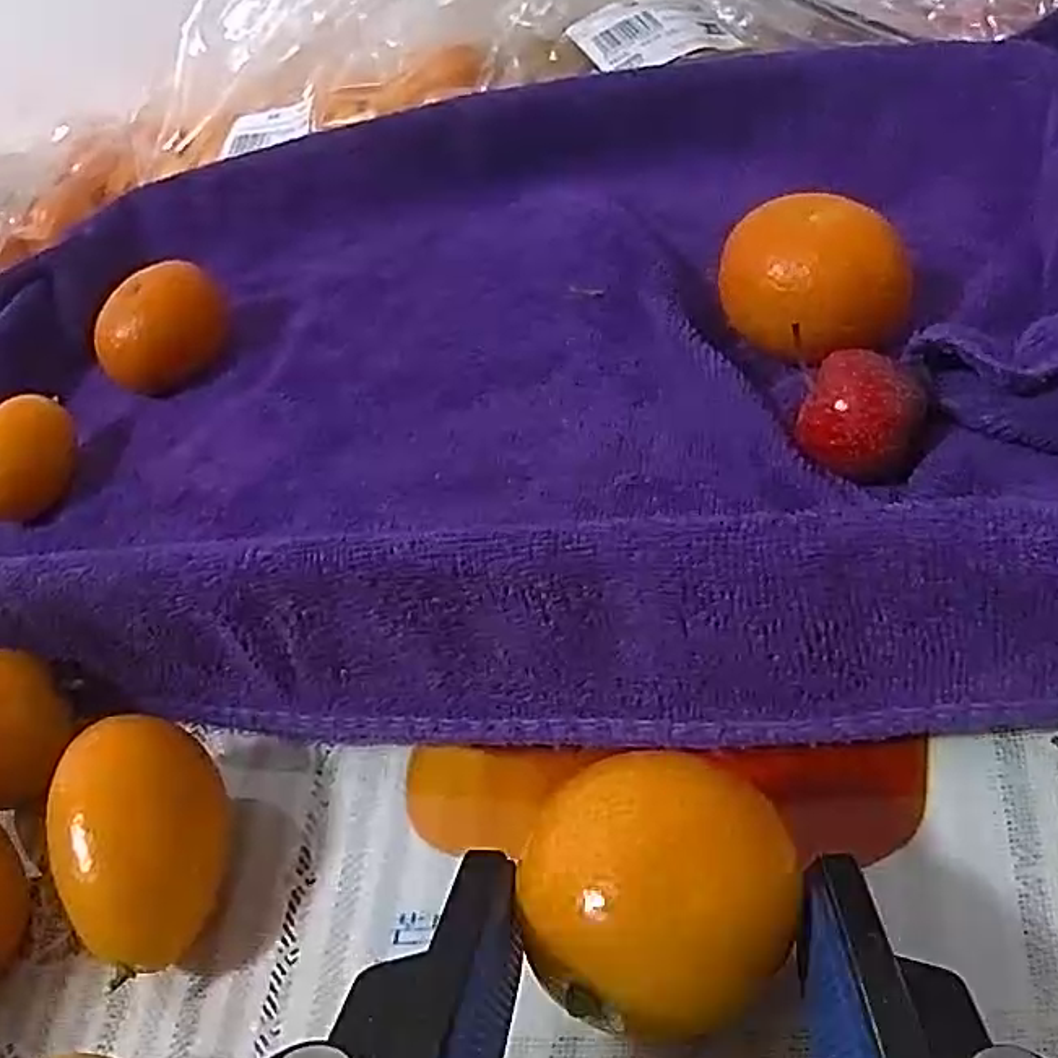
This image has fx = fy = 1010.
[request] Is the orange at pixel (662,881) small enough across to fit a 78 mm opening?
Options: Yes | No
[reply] Yes
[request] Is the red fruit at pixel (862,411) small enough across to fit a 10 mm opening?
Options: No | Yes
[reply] No
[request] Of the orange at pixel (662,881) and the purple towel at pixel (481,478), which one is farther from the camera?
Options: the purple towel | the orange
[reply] the purple towel
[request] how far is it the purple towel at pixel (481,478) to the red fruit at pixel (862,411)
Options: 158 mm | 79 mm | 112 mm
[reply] 79 mm
